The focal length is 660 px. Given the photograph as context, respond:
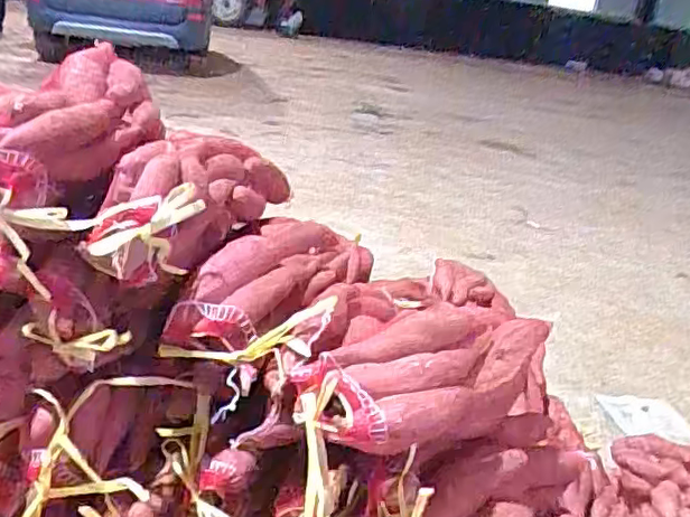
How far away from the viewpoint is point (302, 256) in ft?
2.68

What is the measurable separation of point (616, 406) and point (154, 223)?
4.649 feet

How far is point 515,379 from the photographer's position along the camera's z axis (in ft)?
2.33

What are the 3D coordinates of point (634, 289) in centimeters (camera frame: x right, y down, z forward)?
(110.4, 11.7, 251.5)

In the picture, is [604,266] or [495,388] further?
[604,266]

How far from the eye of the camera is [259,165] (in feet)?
2.87

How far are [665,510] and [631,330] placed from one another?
4.306 feet

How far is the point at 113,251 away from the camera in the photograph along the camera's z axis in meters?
0.64

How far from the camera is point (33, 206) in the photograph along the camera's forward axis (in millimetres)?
645

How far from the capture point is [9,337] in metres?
0.73

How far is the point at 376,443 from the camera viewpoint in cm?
57.5

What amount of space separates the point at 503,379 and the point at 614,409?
1124 millimetres

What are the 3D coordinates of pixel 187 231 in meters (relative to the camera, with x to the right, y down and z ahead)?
(-0.173, -0.030, 0.726)

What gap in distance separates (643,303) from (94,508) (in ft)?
7.11

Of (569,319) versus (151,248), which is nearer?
(151,248)

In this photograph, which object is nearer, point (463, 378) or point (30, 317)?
point (463, 378)

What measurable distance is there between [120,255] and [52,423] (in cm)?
24.5

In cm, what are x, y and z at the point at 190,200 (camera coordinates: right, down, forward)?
(-15.4, -5.8, 66.0)

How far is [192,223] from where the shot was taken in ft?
2.40

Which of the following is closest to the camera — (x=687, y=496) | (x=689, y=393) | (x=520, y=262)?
(x=687, y=496)

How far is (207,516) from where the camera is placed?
70.8 centimetres

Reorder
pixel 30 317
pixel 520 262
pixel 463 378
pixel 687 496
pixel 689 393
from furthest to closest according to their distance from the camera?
1. pixel 520 262
2. pixel 689 393
3. pixel 687 496
4. pixel 30 317
5. pixel 463 378

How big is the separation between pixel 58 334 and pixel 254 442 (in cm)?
23.7
